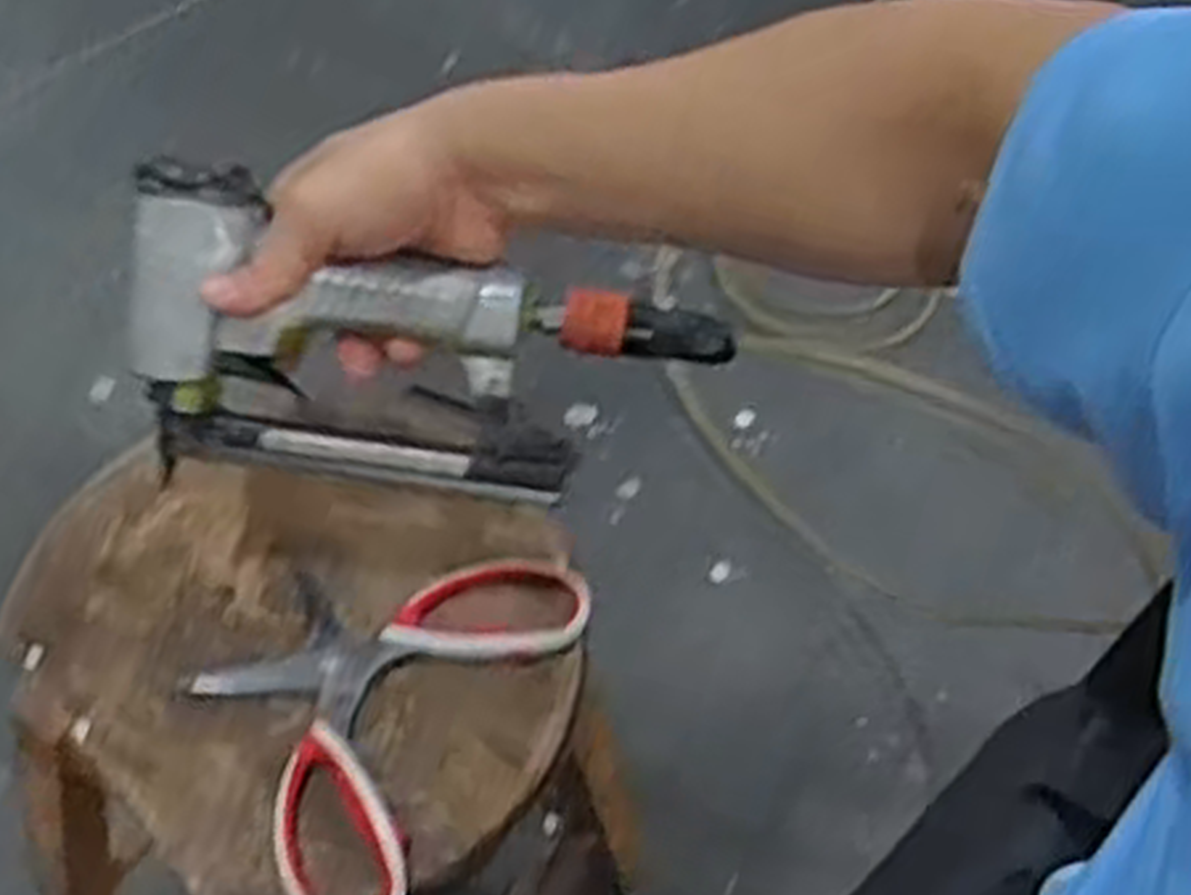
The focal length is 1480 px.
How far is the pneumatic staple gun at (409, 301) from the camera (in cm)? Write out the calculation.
Edges: (129, 309), (736, 354)
Actual size ≈ 26.4 cm
Size in the image = √((736 − 129)² + (354 − 309)²) = 609 px
Depth = focal length × actual size / size in the image = 1480 × 26.4 / 609 = 64.2 cm
